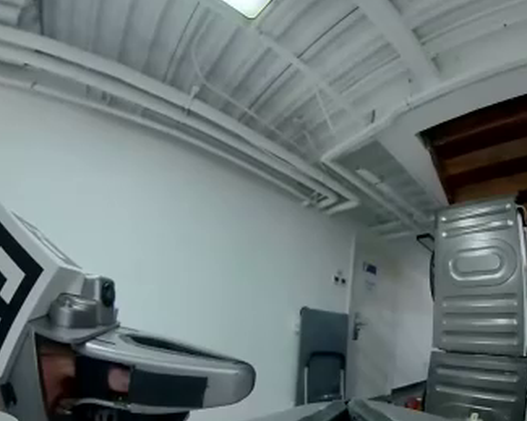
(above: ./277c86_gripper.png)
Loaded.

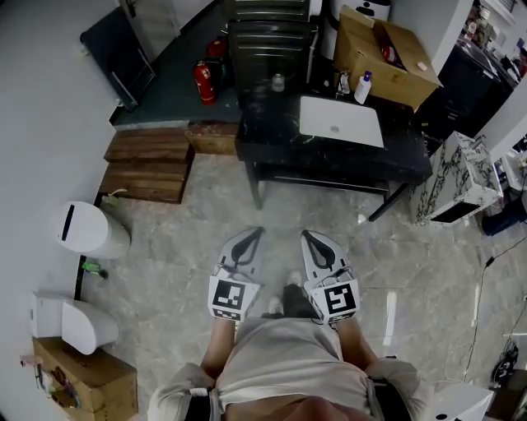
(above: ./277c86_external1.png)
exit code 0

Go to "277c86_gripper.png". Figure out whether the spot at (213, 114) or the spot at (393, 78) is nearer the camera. spot at (393, 78)
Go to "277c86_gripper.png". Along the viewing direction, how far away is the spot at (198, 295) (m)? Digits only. 1.83
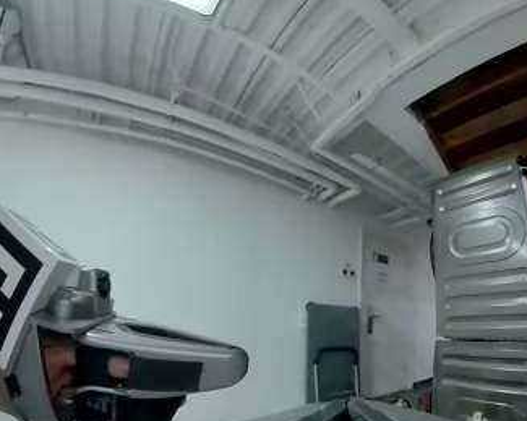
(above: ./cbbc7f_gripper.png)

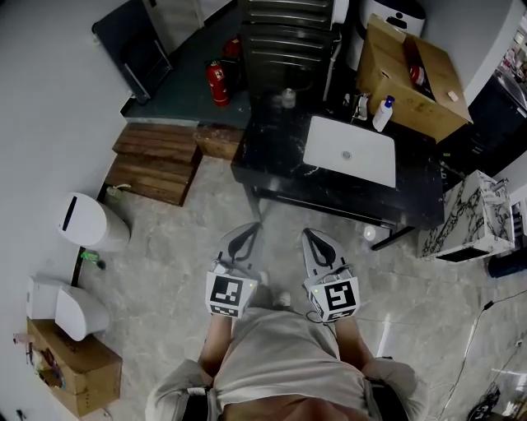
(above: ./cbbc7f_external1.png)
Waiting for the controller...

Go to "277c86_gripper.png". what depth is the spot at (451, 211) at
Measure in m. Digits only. 1.10
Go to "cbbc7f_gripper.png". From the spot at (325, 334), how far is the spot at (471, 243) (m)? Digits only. 1.51
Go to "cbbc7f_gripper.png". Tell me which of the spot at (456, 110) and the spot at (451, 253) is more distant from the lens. spot at (456, 110)
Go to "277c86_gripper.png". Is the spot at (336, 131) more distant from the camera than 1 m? Yes
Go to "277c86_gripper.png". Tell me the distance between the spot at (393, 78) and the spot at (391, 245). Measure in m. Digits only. 2.45
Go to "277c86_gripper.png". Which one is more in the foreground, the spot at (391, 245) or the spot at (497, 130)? spot at (497, 130)
